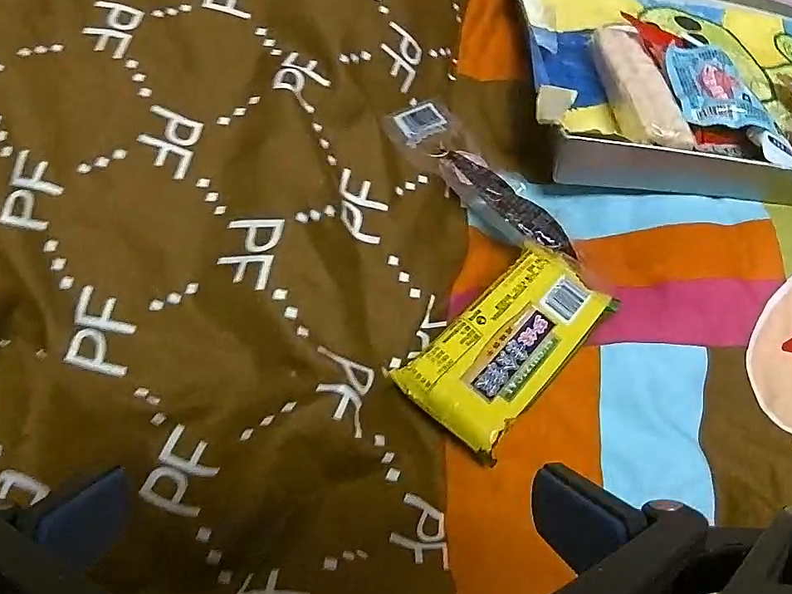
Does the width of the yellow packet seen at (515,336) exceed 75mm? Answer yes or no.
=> No
